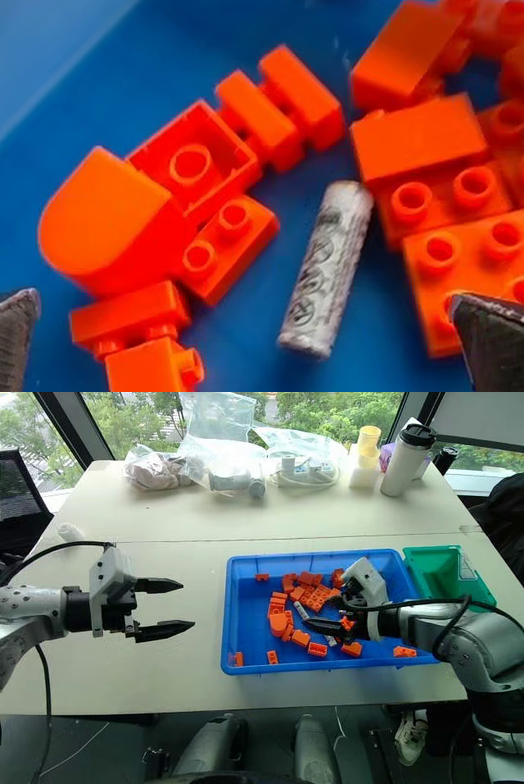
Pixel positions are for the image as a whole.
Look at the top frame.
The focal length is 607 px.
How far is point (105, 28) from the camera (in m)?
0.223
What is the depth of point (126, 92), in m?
0.213
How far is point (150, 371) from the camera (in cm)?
15.4
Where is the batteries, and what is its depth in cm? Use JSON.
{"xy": [324, 270], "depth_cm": 15.3}
